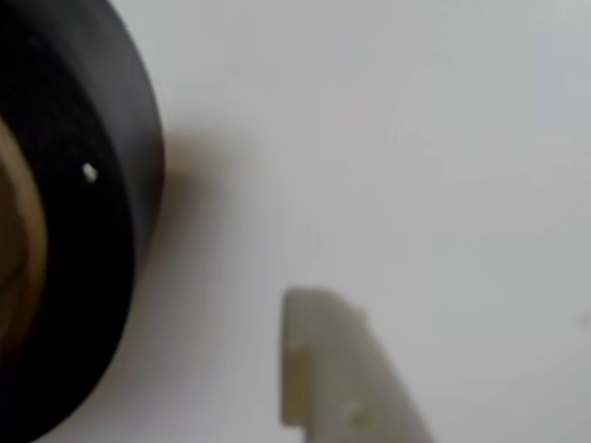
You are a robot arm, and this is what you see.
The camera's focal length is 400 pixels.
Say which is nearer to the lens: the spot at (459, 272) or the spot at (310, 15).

the spot at (310, 15)

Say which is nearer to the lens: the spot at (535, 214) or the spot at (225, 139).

the spot at (225, 139)

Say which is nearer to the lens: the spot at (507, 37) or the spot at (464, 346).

the spot at (507, 37)

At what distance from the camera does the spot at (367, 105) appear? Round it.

12 cm

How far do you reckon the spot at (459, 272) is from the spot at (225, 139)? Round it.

9 cm

